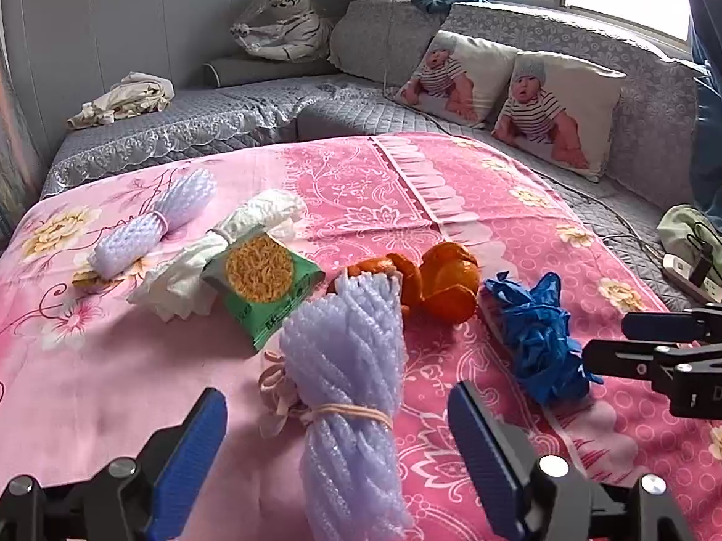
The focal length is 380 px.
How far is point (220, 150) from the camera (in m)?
1.242
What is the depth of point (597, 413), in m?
0.191
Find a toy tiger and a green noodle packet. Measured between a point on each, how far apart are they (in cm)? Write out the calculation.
Toy tiger: at (293, 32), depth ≈ 174.0 cm
Green noodle packet: at (262, 280), depth ≈ 25.2 cm
Gap across the image ≈ 146.2 cm
Depth gap = 174.0 - 25.2 = 148.8 cm
Distance = √(gap across the image² + depth gap²) = √(146.2² + 148.8²) = 208.6 cm
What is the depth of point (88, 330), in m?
0.251
